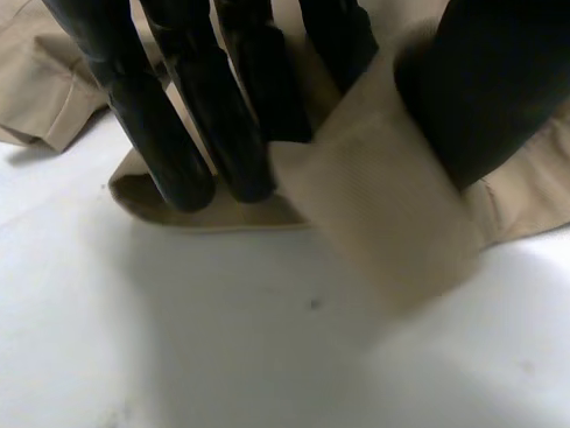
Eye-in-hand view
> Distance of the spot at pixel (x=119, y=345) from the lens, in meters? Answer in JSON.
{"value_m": 0.233}
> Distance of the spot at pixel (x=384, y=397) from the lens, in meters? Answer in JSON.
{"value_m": 0.200}
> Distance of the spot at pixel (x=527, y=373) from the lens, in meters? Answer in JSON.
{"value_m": 0.199}
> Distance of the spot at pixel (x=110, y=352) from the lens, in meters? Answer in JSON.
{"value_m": 0.231}
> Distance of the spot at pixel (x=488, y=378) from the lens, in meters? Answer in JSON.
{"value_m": 0.200}
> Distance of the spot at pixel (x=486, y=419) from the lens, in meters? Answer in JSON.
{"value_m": 0.188}
